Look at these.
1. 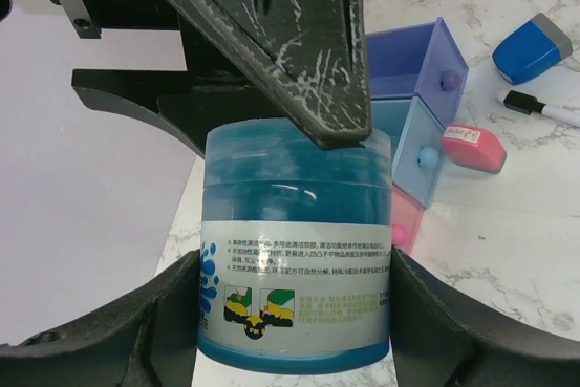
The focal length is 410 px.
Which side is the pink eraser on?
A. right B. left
A
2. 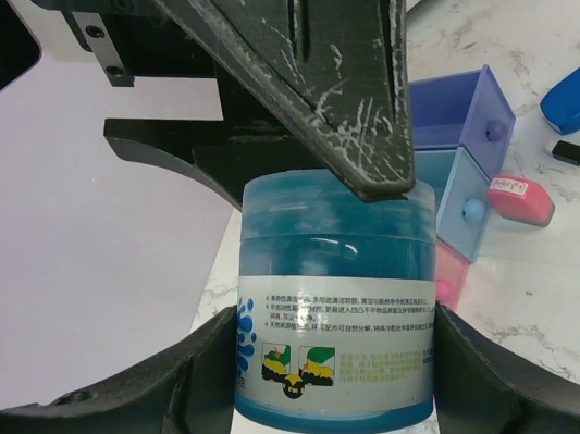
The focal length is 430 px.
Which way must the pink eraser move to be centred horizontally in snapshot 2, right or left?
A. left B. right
A
